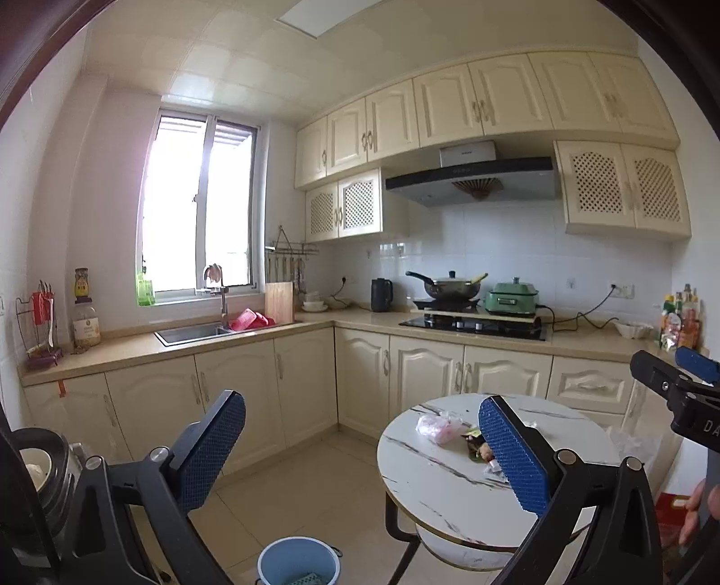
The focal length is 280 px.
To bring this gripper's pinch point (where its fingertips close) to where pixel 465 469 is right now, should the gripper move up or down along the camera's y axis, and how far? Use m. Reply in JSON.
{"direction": "down", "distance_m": 0.190}

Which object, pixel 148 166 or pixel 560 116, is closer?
pixel 560 116

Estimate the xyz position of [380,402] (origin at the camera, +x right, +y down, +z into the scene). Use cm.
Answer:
(10.5, 47.7, 151.6)

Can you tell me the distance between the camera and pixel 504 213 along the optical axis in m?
1.485

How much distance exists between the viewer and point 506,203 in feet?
4.829

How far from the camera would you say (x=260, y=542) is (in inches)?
30.27

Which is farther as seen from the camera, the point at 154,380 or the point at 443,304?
the point at 443,304

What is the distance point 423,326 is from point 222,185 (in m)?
1.664

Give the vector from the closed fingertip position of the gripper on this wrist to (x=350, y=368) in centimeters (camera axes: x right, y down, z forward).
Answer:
(-6.2, 27.2, 149.5)

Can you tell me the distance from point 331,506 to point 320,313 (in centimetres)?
117.8

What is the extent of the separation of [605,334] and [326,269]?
2019mm

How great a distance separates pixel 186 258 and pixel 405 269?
1.472 m

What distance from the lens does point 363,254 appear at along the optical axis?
2.165 m

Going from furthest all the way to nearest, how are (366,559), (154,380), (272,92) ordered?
1. (272,92)
2. (154,380)
3. (366,559)

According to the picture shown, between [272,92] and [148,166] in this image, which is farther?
[272,92]

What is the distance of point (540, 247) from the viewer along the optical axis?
54.17 inches

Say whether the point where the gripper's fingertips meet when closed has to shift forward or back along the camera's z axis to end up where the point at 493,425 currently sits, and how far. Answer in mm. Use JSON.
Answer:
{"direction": "back", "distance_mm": 33}

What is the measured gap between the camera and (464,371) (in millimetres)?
1194

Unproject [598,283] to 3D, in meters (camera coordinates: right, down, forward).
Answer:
(1.309, -0.176, 1.169)

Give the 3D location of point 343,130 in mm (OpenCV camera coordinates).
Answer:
(-131, -1308, 1711)

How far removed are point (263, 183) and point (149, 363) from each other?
4.919 feet

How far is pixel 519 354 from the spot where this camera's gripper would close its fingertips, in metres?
1.111

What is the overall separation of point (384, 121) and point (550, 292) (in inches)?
56.27

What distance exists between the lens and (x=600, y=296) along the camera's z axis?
116.8cm

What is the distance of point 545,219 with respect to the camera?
1.329m

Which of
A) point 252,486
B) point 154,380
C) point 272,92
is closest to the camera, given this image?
point 154,380

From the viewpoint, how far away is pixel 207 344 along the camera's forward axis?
1.082m
